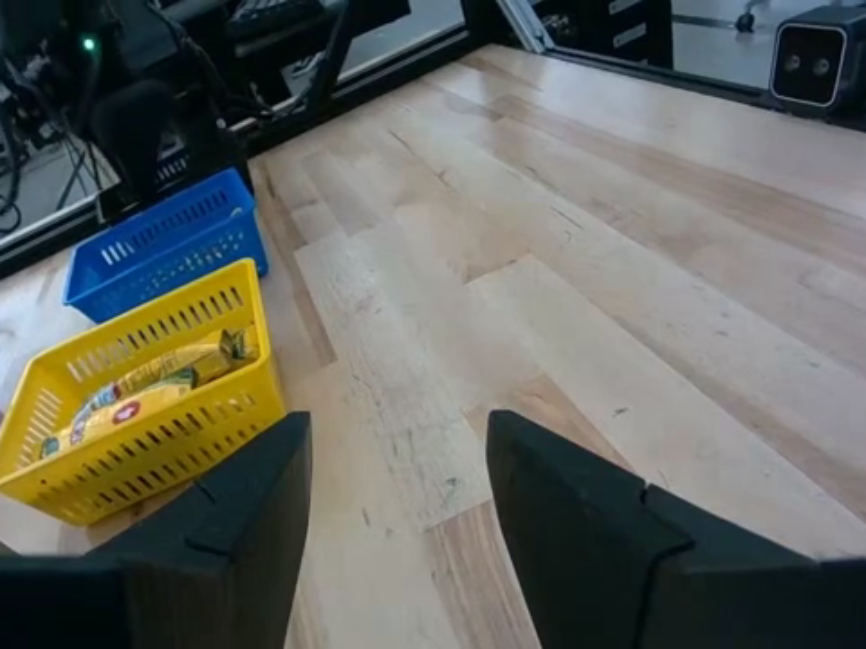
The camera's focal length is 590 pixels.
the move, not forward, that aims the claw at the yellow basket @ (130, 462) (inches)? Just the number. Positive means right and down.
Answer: (-4.7, +4.1)
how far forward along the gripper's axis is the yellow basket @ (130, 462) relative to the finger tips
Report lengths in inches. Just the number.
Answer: 5.9
